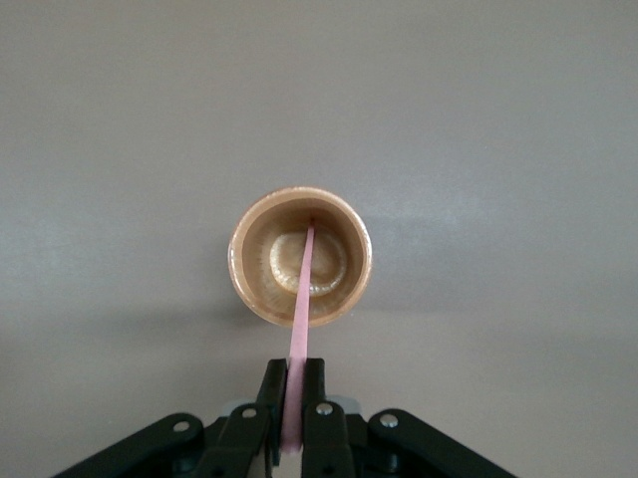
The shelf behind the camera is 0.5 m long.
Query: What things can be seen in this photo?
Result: A cup, a stick, a gripper and a plain surface.
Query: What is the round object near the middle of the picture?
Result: It is a cup or small bowl, seen from above.
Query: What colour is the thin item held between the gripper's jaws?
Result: It is pink.
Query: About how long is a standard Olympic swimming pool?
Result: A standard Olympic swimming pool is 50 metres long.
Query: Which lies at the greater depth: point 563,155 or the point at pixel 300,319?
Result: point 563,155
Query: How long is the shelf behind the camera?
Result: The shelf is 0.5 m long.
